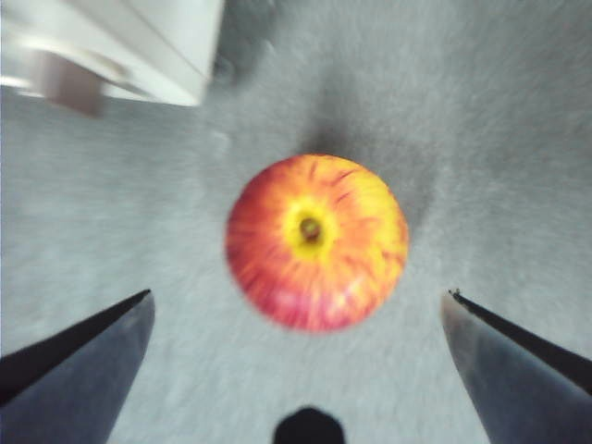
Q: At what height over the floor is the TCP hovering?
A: Approx. 3.2 inches.
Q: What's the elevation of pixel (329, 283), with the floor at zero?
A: Approx. 2.5 inches.
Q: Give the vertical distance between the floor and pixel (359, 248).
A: Approx. 2.4 inches.
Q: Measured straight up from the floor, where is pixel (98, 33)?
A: Approx. 4.1 inches.
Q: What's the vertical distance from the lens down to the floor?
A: Approx. 8.5 inches.
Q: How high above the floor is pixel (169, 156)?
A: Approx. 0.0 inches.
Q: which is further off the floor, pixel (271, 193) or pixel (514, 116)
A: Pixel (271, 193).
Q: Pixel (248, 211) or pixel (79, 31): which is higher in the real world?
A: Pixel (79, 31).
